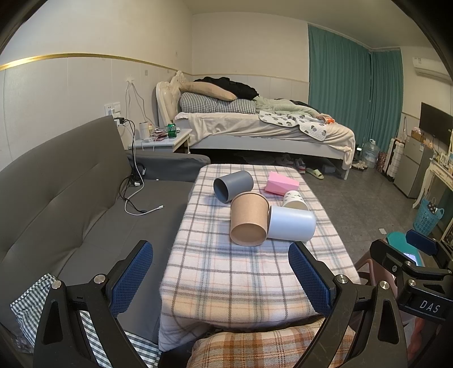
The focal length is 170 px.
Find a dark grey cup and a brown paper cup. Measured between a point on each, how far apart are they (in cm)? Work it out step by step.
Dark grey cup: pixel (228, 185), depth ≈ 45.7 cm
Brown paper cup: pixel (249, 206), depth ≈ 34.9 cm
Offset across the image ≈ 5.8 cm
Depth offset = 45.7 - 34.9 = 10.8 cm
Distance = √(offset across the image² + depth offset²) = √(5.8² + 10.8²) = 12.3 cm
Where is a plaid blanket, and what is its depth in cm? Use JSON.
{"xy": [219, 282], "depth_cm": 28.2}
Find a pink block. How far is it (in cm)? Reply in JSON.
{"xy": [279, 184], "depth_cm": 49.2}
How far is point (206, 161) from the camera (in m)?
0.99
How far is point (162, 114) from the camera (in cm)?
154.3
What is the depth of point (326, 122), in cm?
149.6
